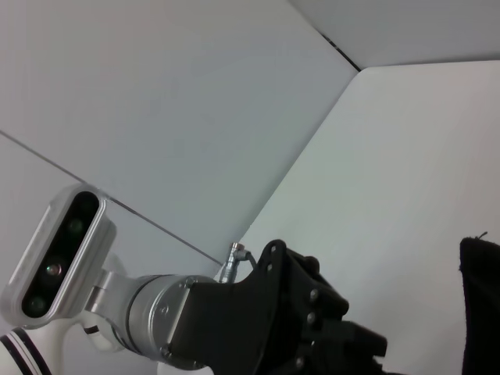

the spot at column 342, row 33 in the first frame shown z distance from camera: 28.8in
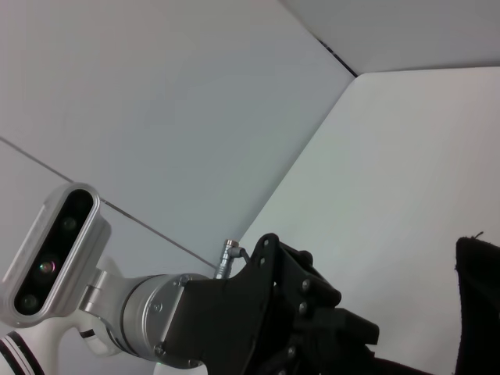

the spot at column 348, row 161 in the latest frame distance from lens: 26.1in
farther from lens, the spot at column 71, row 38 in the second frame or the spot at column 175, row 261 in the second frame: the spot at column 175, row 261 in the second frame
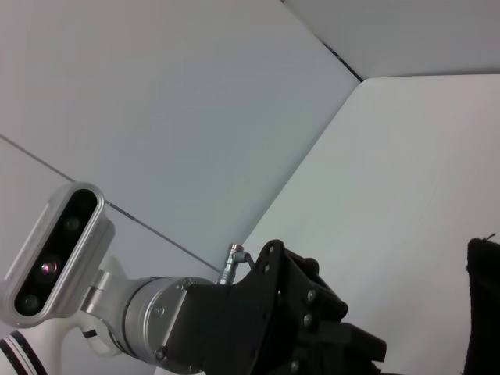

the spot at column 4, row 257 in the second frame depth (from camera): 26.5in
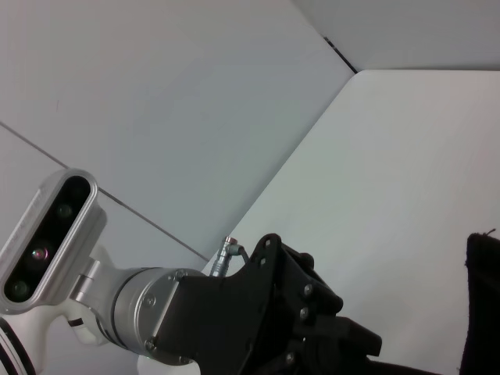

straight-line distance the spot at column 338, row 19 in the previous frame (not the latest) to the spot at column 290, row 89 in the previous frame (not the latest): 5.2in
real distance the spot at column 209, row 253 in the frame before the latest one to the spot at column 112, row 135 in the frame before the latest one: 9.7in
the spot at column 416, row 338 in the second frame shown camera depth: 16.5in
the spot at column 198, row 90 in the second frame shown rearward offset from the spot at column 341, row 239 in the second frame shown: 5.9in
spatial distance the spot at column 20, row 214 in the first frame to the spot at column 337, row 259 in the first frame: 17.4in
